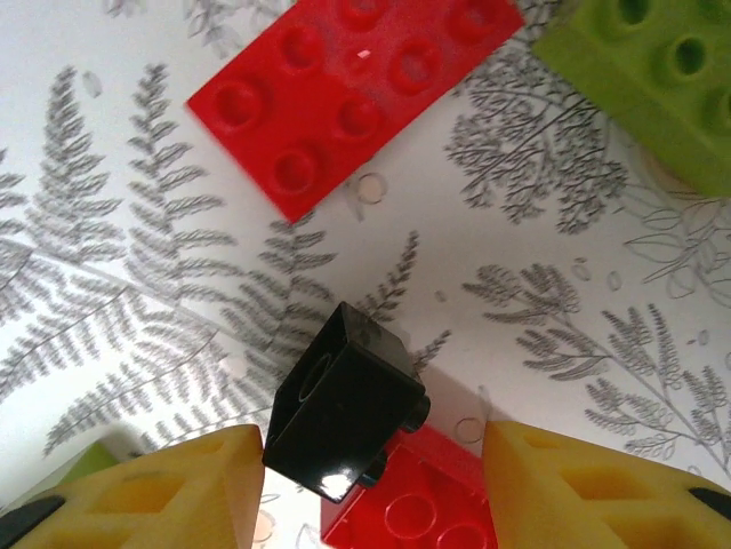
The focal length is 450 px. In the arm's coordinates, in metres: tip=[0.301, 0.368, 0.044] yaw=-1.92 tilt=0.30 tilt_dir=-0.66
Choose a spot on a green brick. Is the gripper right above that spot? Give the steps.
Green brick: pixel (657, 80)
Where the gripper would land: (374, 444)
Error right in the image ≈ 0.062 m
Error up in the image ≈ 0.075 m
Image right, in the arm's axes = (cos(yaw), sin(yaw)) = (cos(-1.92), sin(-1.92)) = (-0.342, -0.940)
Image up, in the arm's axes = (-sin(yaw), cos(yaw)) = (0.940, -0.342)
Move = error right * image right + error up * image up = 0.062 * (-0.342, -0.940) + 0.075 * (0.940, -0.342) = (0.049, -0.084) m
Goal = tip + move = (0.301, 0.368) + (0.049, -0.084) = (0.350, 0.284) m
Distance to move = sqrt(0.049^2 + (-0.084)^2) = 0.097 m
Lined up (within 0.02 m)? 0.097 >= 0.02, so no
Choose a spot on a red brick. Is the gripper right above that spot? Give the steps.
Red brick: pixel (417, 509)
Where the gripper would land: (374, 444)
Error right in the image ≈ 0.011 m
Error up in the image ≈ -0.024 m
Image right, in the arm's axes = (cos(yaw), sin(yaw)) = (cos(-1.92), sin(-1.92)) = (-0.342, -0.940)
Image up, in the arm's axes = (-sin(yaw), cos(yaw)) = (0.940, -0.342)
Move = error right * image right + error up * image up = 0.011 * (-0.342, -0.940) + (-0.024) * (0.940, -0.342) = (-0.026, -0.002) m
Goal = tip + move = (0.301, 0.368) + (-0.026, -0.002) = (0.275, 0.366) m
Distance to move = sqrt((-0.026)^2 + (-0.002)^2) = 0.026 m
Lined up (within 0.02 m)? 0.026 >= 0.02, so no
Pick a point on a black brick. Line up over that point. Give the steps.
Black brick: pixel (348, 412)
Where the gripper would land: (374, 444)
Error right in the image ≈ -0.006 m
Error up in the image ≈ 0.012 m
Image right, in the arm's axes = (cos(yaw), sin(yaw)) = (cos(-1.92), sin(-1.92)) = (-0.342, -0.940)
Image up, in the arm's axes = (-sin(yaw), cos(yaw)) = (0.940, -0.342)
Move = error right * image right + error up * image up = -0.006 * (-0.342, -0.940) + 0.012 * (0.940, -0.342) = (0.013, 0.002) m
Goal = tip + move = (0.301, 0.368) + (0.013, 0.002) = (0.314, 0.370) m
Distance to move = sqrt(0.013^2 + 0.002^2) = 0.013 m
Lined up before the move (within 0.02 m)? 0.013 < 0.02, so yes
